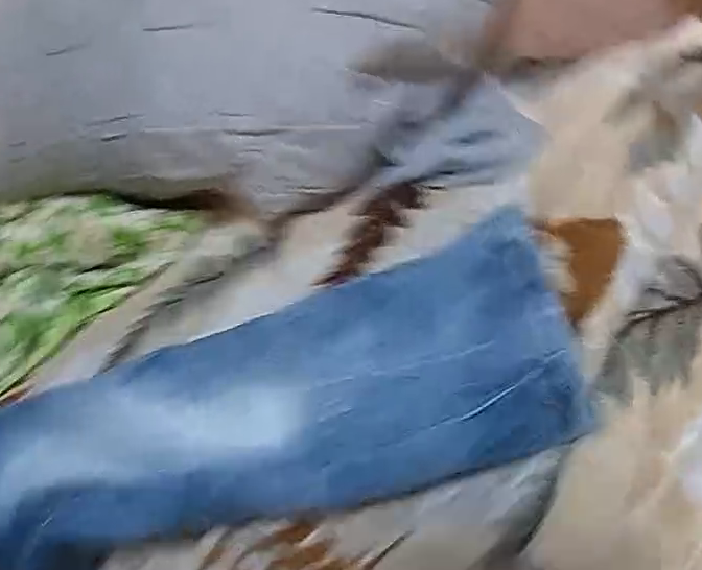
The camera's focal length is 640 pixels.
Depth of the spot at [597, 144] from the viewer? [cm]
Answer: 37.7 cm
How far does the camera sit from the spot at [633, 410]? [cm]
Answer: 24.3 cm
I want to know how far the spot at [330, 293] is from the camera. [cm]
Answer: 36.6 cm
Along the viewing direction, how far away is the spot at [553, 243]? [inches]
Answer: 13.0 in
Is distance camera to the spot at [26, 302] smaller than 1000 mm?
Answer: Yes
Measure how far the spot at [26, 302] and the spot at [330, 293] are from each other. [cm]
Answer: 35.1 cm
